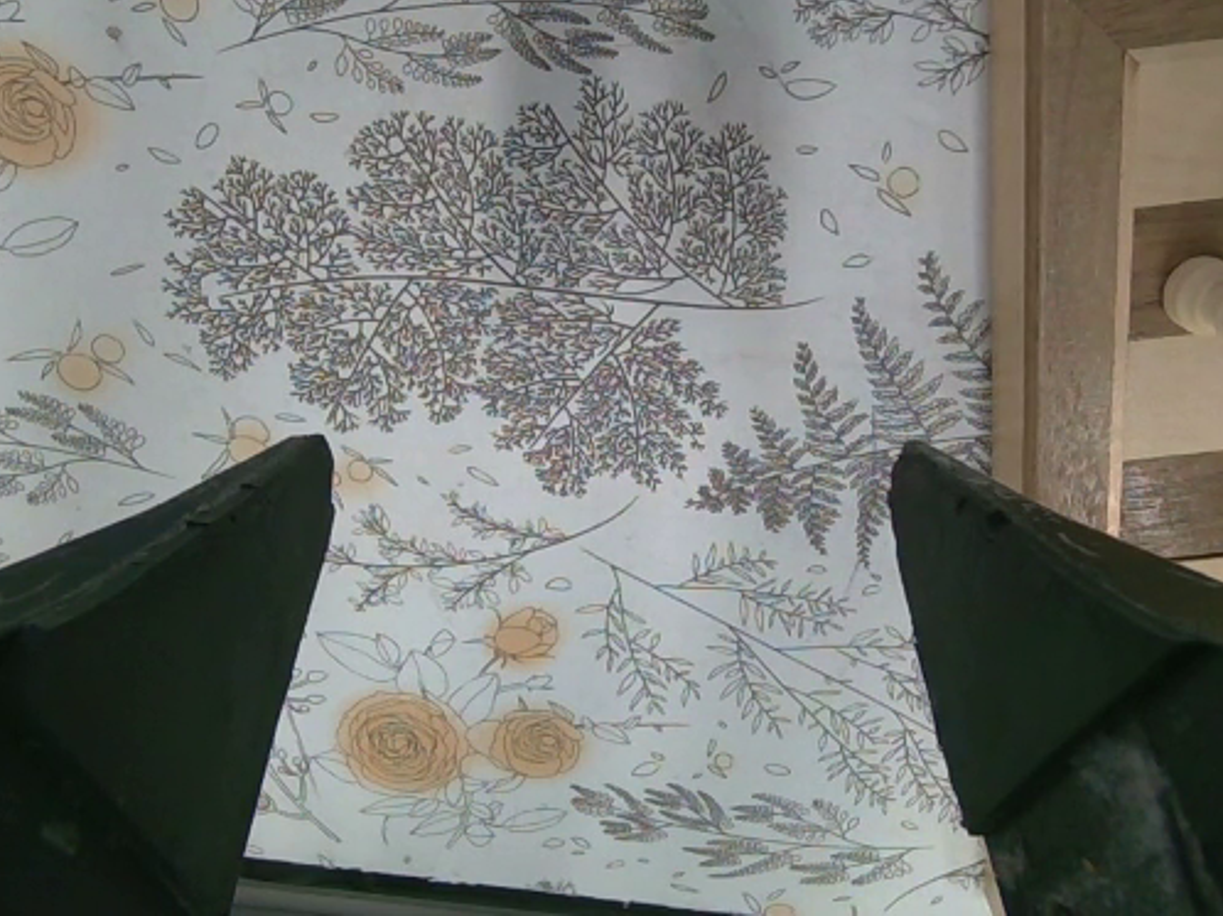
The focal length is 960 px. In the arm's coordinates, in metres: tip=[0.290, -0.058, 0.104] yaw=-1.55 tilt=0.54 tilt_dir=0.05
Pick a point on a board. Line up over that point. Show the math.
Board: pixel (1194, 87)
Going straight down, the gripper lands at: (616, 293)
Gap right in the picture ≈ 0.117 m
Gap up in the picture ≈ 0.054 m
Picture right, in the arm's axes = (cos(yaw), sin(yaw)) = (cos(-1.55), sin(-1.55)) = (0.021, -1.000)
Picture up, in the arm's axes = (-sin(yaw), cos(yaw)) = (1.000, 0.021)
Move = gap right × picture right + gap up × picture up = 0.117 × (0.021, -1.000) + 0.054 × (1.000, 0.021) = (0.056, -0.116) m
Goal = tip + move = (0.290, -0.058) + (0.056, -0.116) = (0.346, -0.174) m
Length of the move = √(0.056² + (-0.116)²) = 0.129 m
Lined up already (within 0.02 m)? 0.129 ≥ 0.02, so no
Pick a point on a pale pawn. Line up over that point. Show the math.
Pale pawn: pixel (1211, 300)
Going straight down, the gripper lands at: (616, 293)
Gap right in the picture ≈ 0.123 m
Gap up in the picture ≈ 0.011 m
Picture right, in the arm's axes = (cos(yaw), sin(yaw)) = (cos(-1.55), sin(-1.55)) = (0.021, -1.000)
Picture up, in the arm's axes = (-sin(yaw), cos(yaw)) = (1.000, 0.021)
Move = gap right × picture right + gap up × picture up = 0.123 × (0.021, -1.000) + 0.011 × (1.000, 0.021) = (0.014, -0.123) m
Goal = tip + move = (0.290, -0.058) + (0.014, -0.123) = (0.304, -0.181) m
Length of the move = √(0.014² + (-0.123)²) = 0.124 m
Lined up already (within 0.02 m)? 0.124 ≥ 0.02, so no
